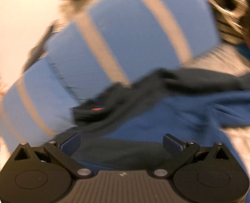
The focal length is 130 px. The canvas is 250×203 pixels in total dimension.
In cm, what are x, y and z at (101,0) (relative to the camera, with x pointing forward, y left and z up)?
(31.4, 7.2, 31.3)

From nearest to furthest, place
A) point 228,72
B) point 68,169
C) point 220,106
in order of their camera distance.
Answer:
1. point 68,169
2. point 220,106
3. point 228,72

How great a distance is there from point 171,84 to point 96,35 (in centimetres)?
25.0

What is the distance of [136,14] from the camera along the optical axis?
0.309 m

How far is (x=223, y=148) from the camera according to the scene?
6.9 centimetres

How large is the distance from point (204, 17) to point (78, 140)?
451mm

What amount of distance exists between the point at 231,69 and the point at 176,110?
21.2 cm

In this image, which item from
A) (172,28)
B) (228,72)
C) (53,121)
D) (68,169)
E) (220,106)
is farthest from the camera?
(53,121)

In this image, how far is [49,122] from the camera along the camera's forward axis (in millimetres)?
461

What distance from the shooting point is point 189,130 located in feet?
0.781

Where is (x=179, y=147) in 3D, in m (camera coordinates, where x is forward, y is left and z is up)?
(0.090, -0.042, -0.035)

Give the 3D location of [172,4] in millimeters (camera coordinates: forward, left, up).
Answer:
(285, -138, 278)

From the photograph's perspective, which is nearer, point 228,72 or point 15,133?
point 228,72

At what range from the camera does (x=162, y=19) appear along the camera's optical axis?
1.011 feet

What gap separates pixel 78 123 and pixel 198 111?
349 millimetres

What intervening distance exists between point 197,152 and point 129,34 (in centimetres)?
34.5

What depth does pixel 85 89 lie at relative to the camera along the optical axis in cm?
41.4

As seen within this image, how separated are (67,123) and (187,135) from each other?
0.416m

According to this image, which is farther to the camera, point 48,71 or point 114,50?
point 48,71

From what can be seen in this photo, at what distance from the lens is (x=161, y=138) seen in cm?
27.2

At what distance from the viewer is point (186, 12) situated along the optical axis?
0.947ft

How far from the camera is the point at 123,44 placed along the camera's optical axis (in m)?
0.347
